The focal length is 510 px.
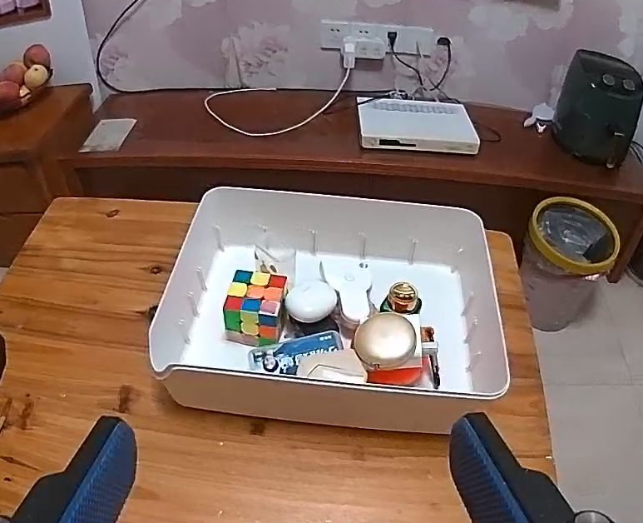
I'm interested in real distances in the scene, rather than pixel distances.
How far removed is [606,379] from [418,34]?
113.9 cm

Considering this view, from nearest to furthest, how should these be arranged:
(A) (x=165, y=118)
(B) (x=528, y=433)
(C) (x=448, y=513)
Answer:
(C) (x=448, y=513) → (B) (x=528, y=433) → (A) (x=165, y=118)

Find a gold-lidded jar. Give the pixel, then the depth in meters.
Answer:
(384, 340), 0.438 meters

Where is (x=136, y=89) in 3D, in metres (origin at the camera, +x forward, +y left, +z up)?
(1.583, 0.617, 0.586)

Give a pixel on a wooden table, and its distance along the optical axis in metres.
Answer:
[89,282], 0.575 metres

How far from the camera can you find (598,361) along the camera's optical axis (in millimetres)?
1307

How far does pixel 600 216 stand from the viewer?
1.274 meters

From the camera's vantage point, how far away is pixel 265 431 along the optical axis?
45.3 centimetres

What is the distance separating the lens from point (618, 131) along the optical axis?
1243 millimetres

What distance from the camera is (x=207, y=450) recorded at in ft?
1.429

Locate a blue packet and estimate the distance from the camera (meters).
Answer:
(308,344), 0.472 meters

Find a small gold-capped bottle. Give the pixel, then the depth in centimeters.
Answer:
(403, 297), 51.8 centimeters

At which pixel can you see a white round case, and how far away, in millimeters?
[312, 301], 506 millimeters

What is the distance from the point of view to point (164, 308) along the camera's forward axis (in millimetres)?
451

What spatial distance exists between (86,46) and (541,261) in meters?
1.459

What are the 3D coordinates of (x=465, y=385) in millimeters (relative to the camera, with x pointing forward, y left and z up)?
(493, -146, -123)

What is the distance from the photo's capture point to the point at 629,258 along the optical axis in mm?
1457

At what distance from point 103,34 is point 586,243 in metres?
1.574

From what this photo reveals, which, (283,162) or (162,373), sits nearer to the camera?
(162,373)

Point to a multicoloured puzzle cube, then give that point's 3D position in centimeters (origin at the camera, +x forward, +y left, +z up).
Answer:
(254, 305), at (49.0, 6.5, -4.2)

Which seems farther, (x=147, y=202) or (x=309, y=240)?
(x=147, y=202)

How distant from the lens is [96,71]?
1.489 m

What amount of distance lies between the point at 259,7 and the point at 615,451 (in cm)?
157.6
